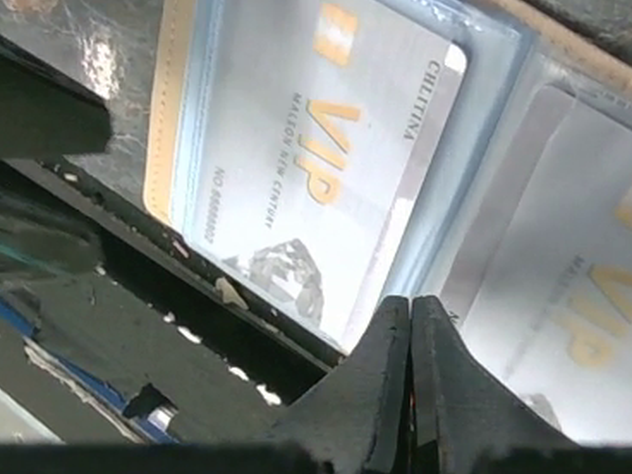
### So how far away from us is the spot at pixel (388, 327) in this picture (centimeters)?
12.2

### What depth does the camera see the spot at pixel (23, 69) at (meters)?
0.153

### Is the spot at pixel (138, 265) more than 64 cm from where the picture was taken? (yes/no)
no

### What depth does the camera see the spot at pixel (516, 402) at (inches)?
3.5

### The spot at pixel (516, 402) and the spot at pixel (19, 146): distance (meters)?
0.123

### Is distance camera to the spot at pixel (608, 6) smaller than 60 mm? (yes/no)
no

